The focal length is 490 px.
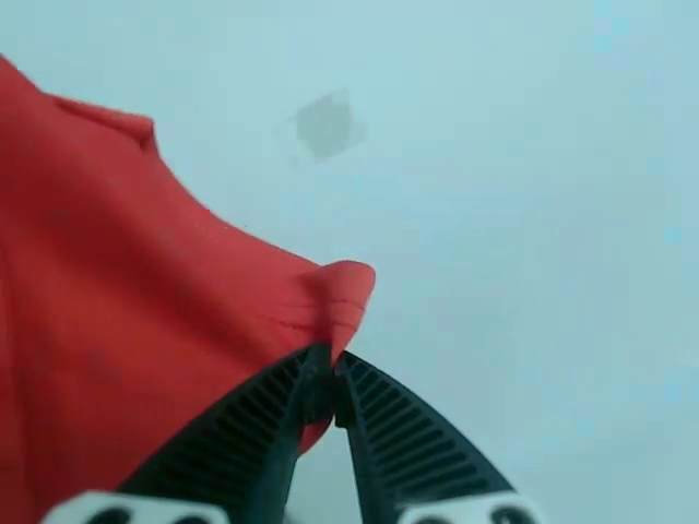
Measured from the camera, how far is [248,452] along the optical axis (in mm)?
90

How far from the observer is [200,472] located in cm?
8.4

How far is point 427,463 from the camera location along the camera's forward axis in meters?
0.088
